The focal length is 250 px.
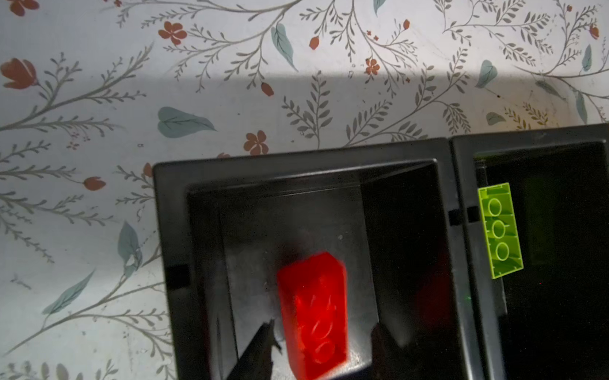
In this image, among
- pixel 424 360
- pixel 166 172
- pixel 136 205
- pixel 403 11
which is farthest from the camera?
pixel 403 11

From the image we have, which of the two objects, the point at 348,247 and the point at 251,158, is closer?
the point at 251,158

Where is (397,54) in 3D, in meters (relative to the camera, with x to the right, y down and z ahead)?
(0.076, -0.103, 0.198)

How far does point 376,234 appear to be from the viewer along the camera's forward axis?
16.2 centimetres

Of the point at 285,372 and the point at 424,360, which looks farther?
the point at 285,372

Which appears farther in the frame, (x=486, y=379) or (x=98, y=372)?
(x=98, y=372)

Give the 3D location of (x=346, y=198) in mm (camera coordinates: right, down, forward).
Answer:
(31, 6, 175)

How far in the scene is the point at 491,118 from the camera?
215 mm

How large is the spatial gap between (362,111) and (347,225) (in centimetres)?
8.2

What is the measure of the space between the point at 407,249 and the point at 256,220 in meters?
0.093

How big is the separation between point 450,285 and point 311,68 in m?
0.156

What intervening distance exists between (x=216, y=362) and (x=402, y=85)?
207 mm

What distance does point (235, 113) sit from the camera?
16.7 cm

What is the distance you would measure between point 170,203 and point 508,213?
220 mm

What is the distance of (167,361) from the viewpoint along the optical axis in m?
0.146

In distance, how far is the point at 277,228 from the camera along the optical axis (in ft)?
0.535

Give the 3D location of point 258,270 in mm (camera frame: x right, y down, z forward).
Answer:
(-29, 48, 158)

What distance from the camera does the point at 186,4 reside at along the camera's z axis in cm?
16.6

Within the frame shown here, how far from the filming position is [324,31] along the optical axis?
0.609 ft

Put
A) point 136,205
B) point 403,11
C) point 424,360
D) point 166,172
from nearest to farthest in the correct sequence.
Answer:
point 166,172 < point 424,360 < point 136,205 < point 403,11

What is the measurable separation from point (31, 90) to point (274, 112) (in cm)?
13.0

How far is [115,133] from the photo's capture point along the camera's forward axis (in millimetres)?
151

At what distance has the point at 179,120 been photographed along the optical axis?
0.159 m
